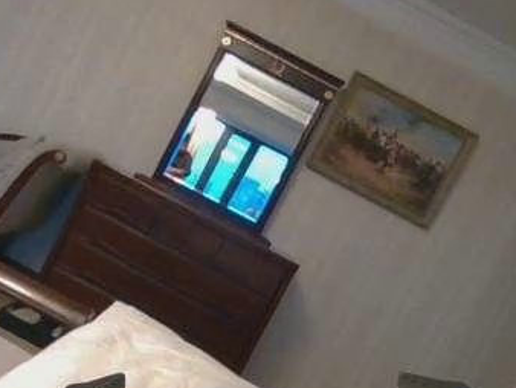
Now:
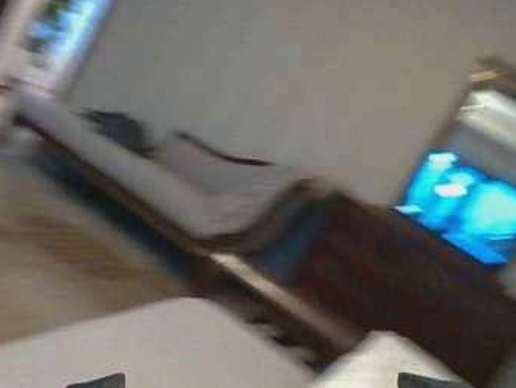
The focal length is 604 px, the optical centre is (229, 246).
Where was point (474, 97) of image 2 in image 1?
[226, 60]
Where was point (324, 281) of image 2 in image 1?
[86, 256]
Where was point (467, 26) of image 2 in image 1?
out of view
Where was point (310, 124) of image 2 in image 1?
[61, 92]
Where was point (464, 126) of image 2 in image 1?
[214, 89]
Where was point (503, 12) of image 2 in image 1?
out of view
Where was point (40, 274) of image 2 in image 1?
out of view
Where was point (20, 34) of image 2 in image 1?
out of view
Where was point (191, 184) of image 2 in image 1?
out of view
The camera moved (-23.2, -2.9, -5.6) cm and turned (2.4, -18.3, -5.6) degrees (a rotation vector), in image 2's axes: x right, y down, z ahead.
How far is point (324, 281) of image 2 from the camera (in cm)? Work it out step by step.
Match in image 1: (86, 256)
Lens distortion: small
Without the rotation = (86, 256) rotated by (-2.4, 18.3, 5.6) degrees = (280, 277)
Shift in x = 280 - 324 = -44 px
Pixels from centre = 280 - 229 = 51 px
Depth = (focal length · move right - pixels from centre · move ahead) / shift = (604 · (-23.2) - 51 · (-5.6)) / (-44) = (-14012.8 - (-285.6)) / (-44) = -13727.2 / (-44) = 312.0 cm
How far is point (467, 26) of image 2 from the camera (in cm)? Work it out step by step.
Match in image 1: out of view, so can't triangulate
Depth ≈ 328.7 cm
